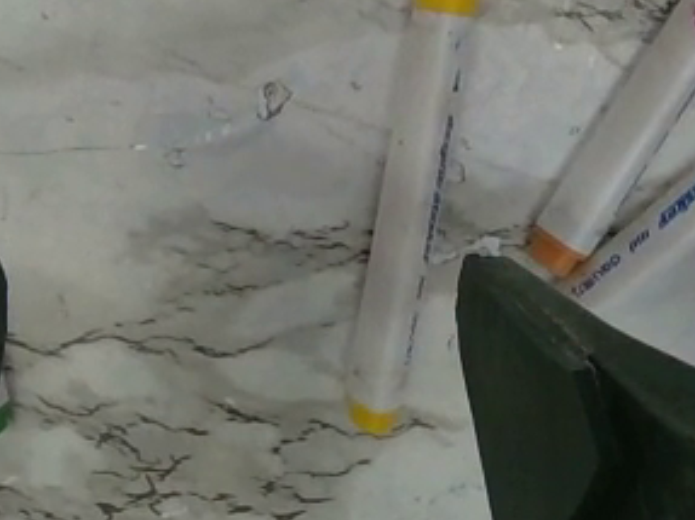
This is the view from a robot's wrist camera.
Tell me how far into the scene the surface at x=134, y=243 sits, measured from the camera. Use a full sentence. The distance between the lens and the surface at x=134, y=243 is 8.3 in.
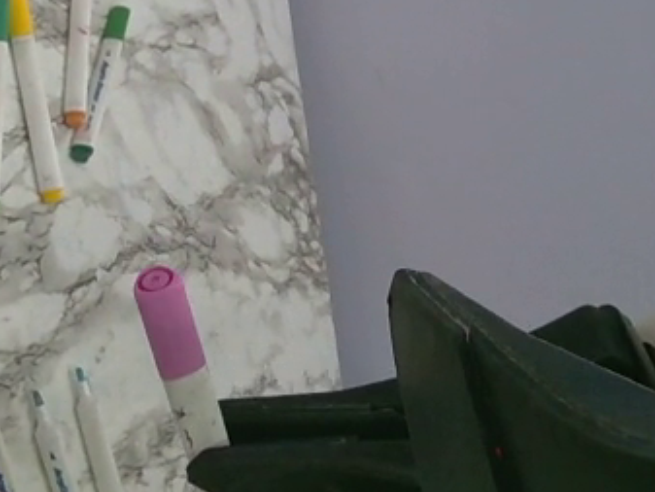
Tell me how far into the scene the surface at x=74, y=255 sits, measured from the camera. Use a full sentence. The distance between the lens and the surface at x=74, y=255 is 16.7 in.
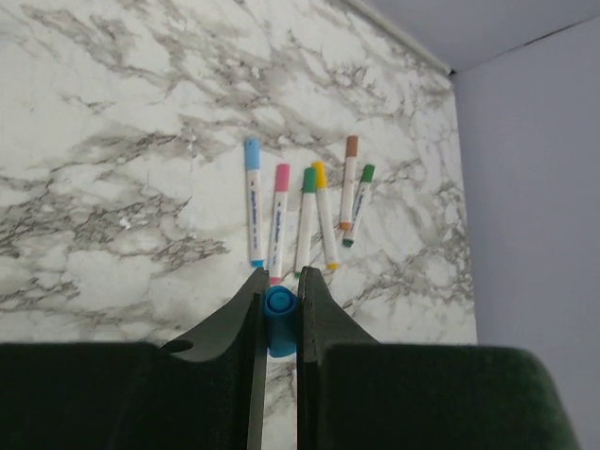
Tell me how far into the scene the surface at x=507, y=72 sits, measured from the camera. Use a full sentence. The distance between the lens and the surface at x=507, y=72 is 28.3 in.
